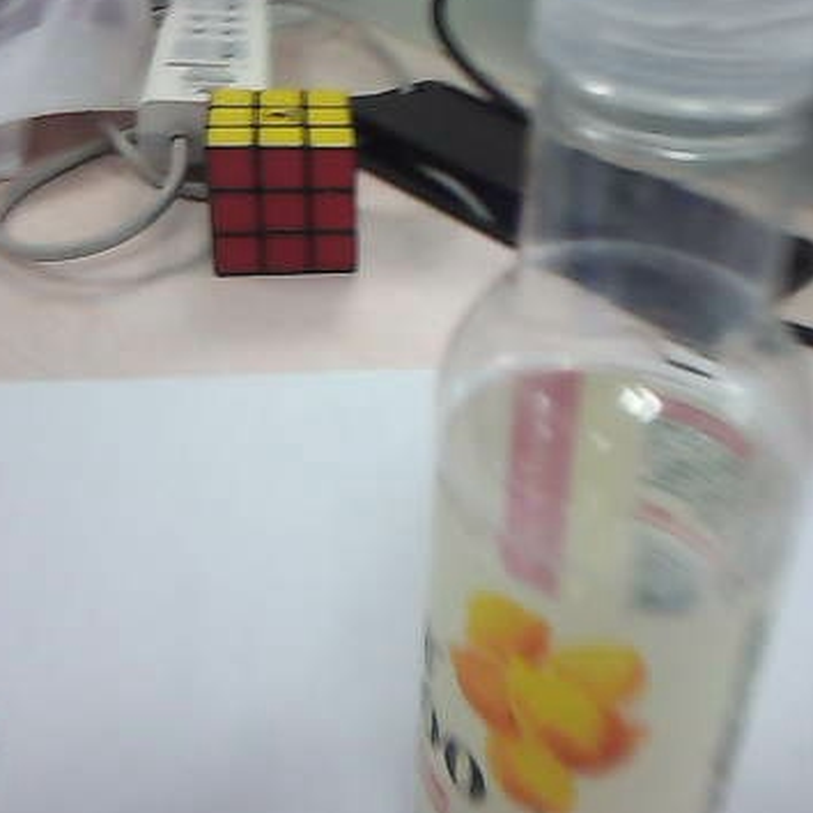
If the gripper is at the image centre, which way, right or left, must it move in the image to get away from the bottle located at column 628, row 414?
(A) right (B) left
(B)
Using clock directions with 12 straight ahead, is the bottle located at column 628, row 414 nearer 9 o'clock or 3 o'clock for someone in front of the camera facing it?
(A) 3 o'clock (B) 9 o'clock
(B)
